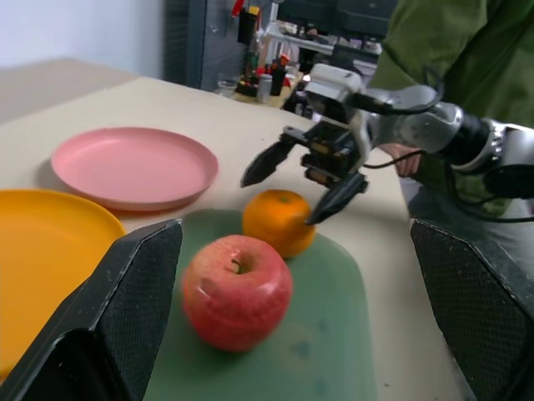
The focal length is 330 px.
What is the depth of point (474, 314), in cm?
7.1
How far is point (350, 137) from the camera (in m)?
0.315
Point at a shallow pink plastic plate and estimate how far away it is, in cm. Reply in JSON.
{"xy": [132, 169], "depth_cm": 41.7}
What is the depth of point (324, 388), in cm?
22.5
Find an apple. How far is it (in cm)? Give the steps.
Position in the image: (236, 281)
Edge pixels: (196, 330), (275, 251)
Size in the image = √((275 - 196)² + (330 - 251)²) = 112 px
Real size ≈ 7.5 cm
Depth = focal length × real size / size in the image = 330 × 7.5 / 112 = 22.1 cm
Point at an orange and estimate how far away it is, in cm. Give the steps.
Position in the image: (275, 216)
Edge pixels: (250, 202), (313, 239)
Size in the image = √((313 - 250)² + (239 - 202)²) = 73 px
Real size ≈ 7.1 cm
Depth = focal length × real size / size in the image = 330 × 7.1 / 73 = 32.1 cm
